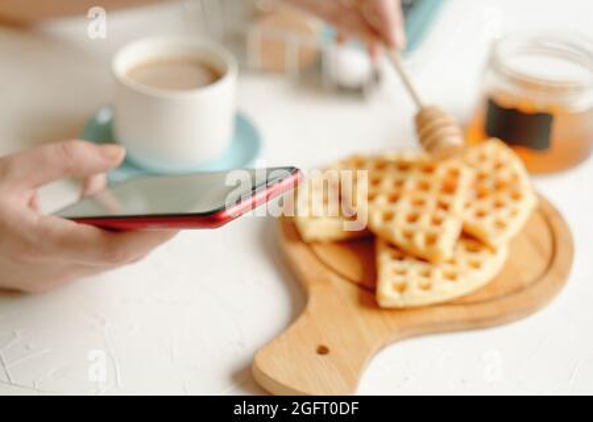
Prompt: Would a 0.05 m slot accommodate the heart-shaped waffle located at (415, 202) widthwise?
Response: no

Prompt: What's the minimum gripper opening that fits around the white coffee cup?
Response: 0.096 m

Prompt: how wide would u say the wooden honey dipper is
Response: 0.025 m

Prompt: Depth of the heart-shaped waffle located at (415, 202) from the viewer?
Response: 0.943 m

